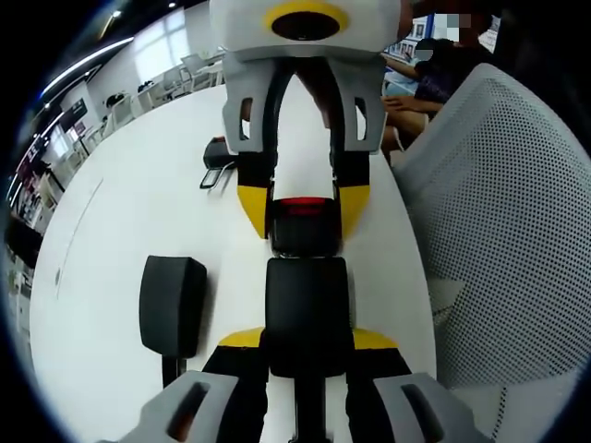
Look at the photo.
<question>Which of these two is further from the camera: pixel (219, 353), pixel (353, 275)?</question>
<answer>Pixel (353, 275).</answer>
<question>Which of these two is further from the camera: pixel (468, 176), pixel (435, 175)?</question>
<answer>Pixel (435, 175).</answer>
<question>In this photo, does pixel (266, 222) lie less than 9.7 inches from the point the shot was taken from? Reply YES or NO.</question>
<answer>YES.</answer>
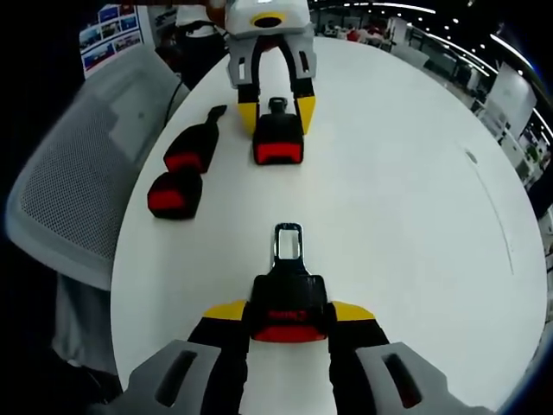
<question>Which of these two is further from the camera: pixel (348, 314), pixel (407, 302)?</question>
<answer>Pixel (407, 302).</answer>
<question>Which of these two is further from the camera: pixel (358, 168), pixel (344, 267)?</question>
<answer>Pixel (358, 168).</answer>
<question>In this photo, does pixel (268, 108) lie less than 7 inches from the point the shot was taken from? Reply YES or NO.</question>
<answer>NO.</answer>
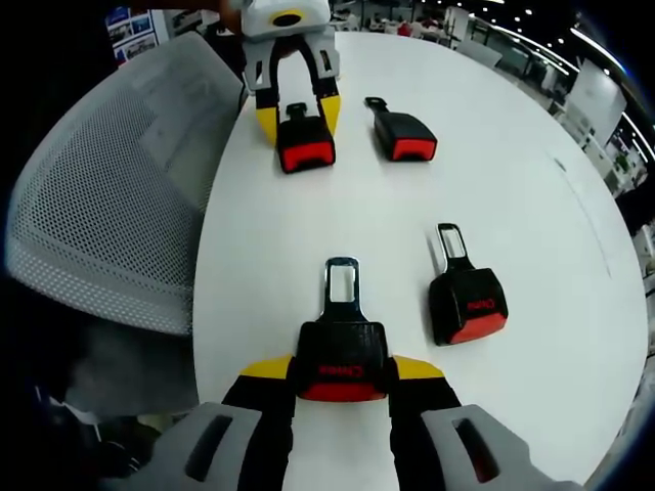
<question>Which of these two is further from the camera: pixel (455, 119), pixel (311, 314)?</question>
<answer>Pixel (455, 119).</answer>
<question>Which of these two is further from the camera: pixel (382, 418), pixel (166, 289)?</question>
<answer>Pixel (166, 289).</answer>
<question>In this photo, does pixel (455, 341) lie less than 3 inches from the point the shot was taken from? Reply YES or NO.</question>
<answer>NO.</answer>
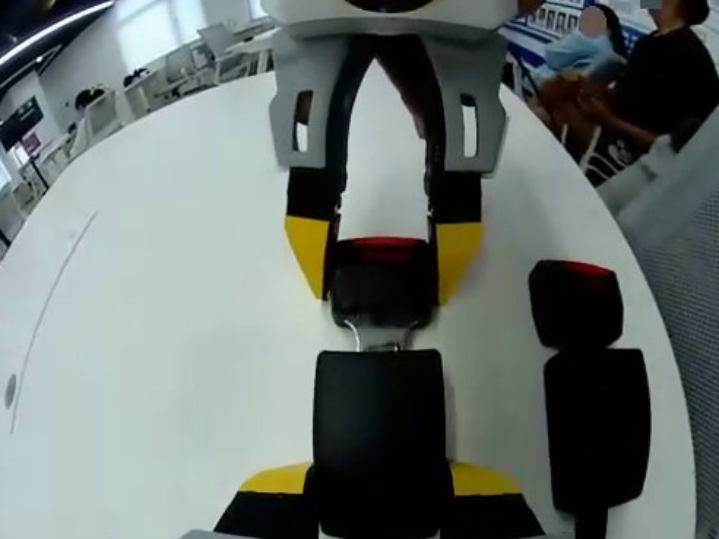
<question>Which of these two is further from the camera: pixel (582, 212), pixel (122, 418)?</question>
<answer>Pixel (582, 212).</answer>
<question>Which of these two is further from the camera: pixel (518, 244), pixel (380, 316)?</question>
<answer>Pixel (518, 244).</answer>
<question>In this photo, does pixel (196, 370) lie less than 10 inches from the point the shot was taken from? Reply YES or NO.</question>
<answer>YES.</answer>
